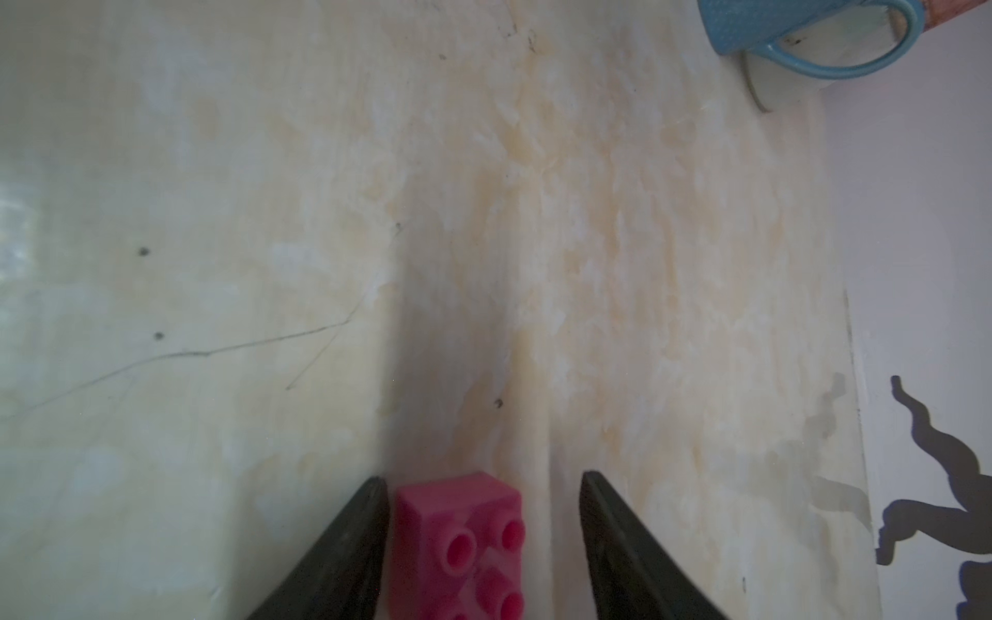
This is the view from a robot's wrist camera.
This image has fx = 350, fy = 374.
| left/right shift for the pink lego brick at (461, 542) | Left 0.2 inches. |
